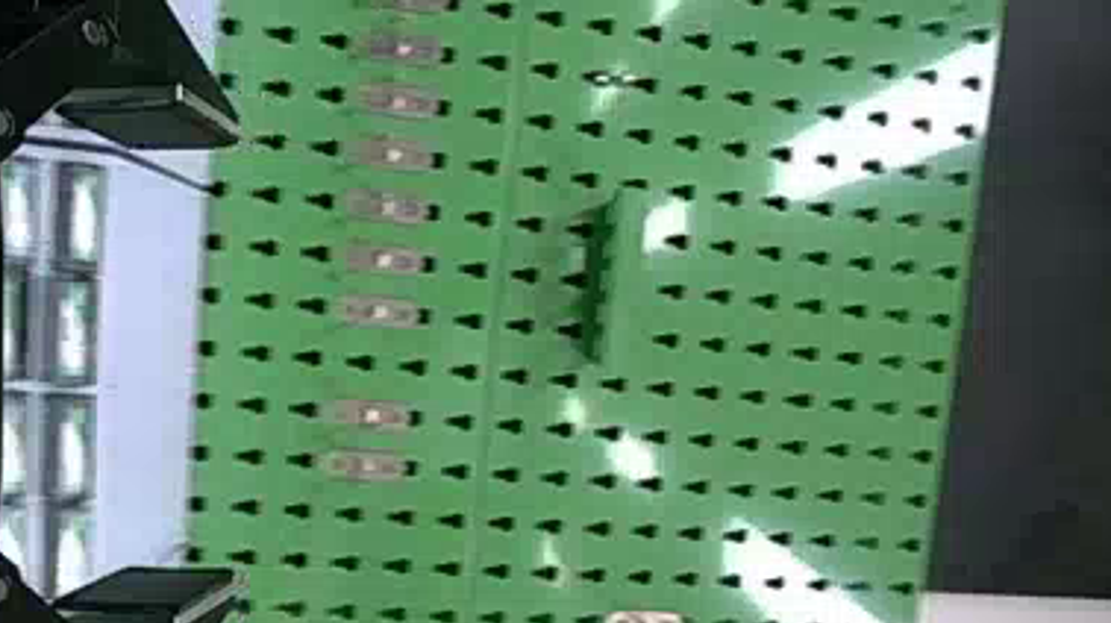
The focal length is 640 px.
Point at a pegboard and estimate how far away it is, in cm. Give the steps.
Pixel: (595, 215)
Endpoints: (201, 352), (950, 352)
Apparent size = 950 - 201 = 749 px
True size ≈ 76.6 cm
Distance = focal length · true size / apparent size = 640 · 76.6 / 749 = 65.5 cm
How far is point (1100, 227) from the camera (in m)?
0.75
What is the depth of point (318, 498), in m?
0.62
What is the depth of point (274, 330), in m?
0.60
